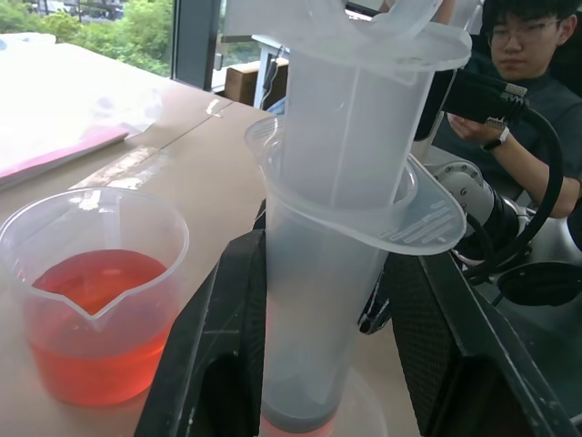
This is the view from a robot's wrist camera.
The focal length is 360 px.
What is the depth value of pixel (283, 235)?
Approximately 8.4 cm.
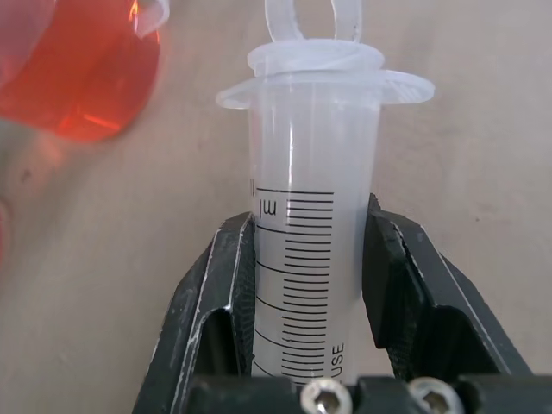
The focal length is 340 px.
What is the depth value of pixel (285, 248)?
Approximately 8.2 cm.
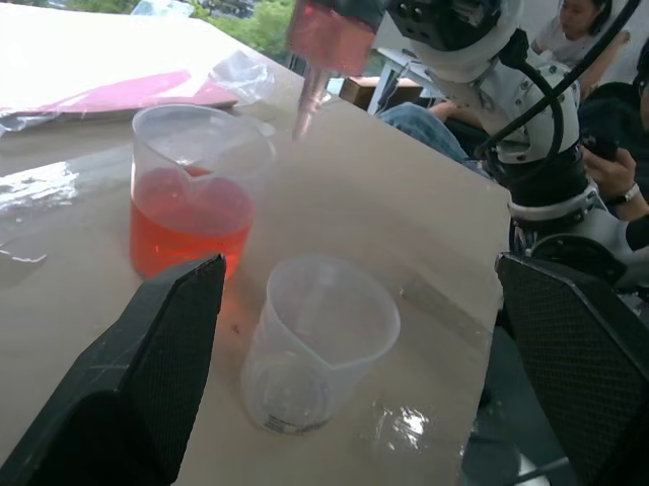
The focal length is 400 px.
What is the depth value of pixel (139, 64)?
Approximately 49.1 cm.
